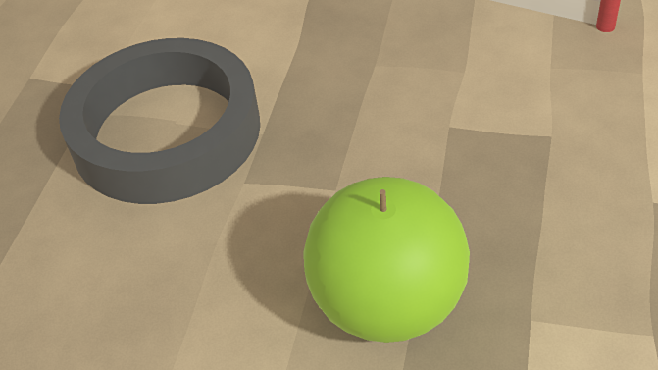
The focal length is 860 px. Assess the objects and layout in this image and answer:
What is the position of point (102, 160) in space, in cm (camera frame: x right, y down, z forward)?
(-10.9, -1.2, 41.4)

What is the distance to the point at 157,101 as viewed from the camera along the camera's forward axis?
476 mm

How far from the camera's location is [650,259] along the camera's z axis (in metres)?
0.38

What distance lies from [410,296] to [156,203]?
0.16 m

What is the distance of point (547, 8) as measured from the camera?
497 mm

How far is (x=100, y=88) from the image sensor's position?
0.46 meters

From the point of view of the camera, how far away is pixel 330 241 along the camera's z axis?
1.082 feet

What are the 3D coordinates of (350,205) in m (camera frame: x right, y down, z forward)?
(0.008, 0.008, 0.334)

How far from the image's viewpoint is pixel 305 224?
40.9 cm

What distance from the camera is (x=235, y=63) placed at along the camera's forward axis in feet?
1.49

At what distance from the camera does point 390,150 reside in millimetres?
436

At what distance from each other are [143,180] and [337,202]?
11.7 cm

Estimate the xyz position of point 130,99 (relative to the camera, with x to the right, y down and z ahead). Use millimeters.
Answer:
(-110, -48, 478)

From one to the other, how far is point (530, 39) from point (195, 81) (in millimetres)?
190

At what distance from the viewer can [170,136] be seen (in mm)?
456
